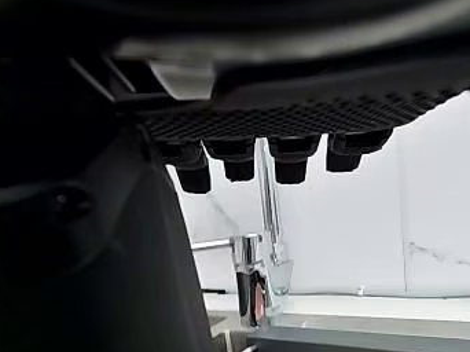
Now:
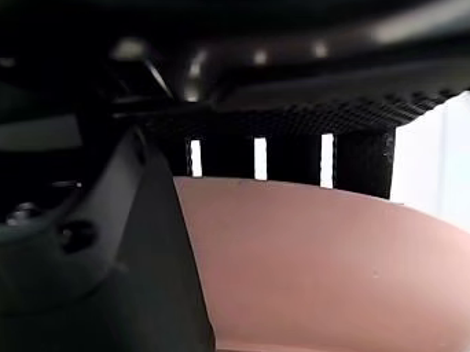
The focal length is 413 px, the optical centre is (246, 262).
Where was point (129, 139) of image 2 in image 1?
on the gripper
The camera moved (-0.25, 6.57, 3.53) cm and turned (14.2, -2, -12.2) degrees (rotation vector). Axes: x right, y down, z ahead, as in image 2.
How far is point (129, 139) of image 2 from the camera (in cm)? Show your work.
Match in image 1: it moves with the camera, so can't triangulate
Depth by eye ≈ 5.9 cm
